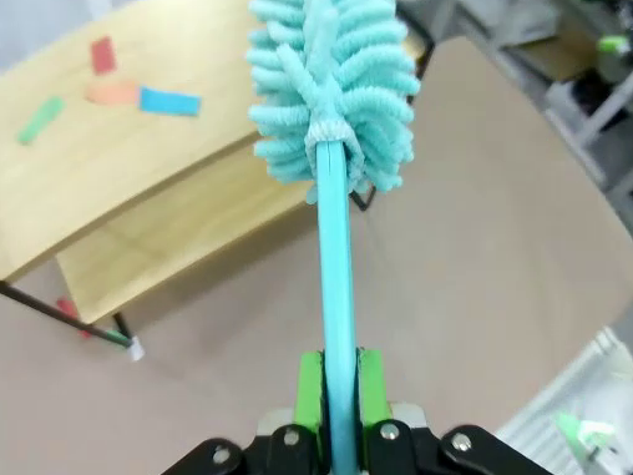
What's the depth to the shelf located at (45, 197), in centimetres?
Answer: ~29.6 centimetres.
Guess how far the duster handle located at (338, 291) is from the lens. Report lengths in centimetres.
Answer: ~13.6 centimetres.
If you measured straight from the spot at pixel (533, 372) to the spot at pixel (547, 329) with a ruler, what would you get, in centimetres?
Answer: ~7.2 centimetres.
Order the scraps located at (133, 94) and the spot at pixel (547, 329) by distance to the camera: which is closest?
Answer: The scraps located at (133, 94).
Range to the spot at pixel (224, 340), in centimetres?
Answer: ~60.6 centimetres.
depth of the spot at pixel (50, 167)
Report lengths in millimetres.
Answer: ~304 millimetres.
